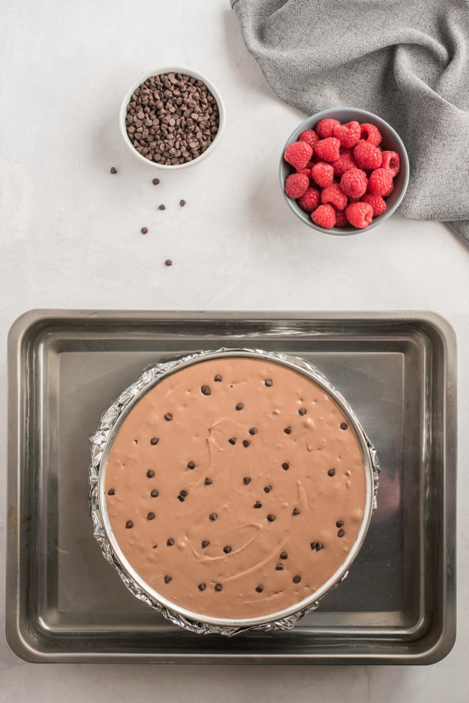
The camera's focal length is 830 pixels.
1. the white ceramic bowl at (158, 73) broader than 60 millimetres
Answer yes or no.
yes
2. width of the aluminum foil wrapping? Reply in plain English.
237 millimetres or so.
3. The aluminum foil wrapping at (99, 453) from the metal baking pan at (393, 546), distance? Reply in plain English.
About 279 millimetres.
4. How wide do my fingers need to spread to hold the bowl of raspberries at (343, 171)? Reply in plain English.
113 millimetres
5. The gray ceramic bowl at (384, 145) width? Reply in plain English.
That'd be about 114 millimetres.
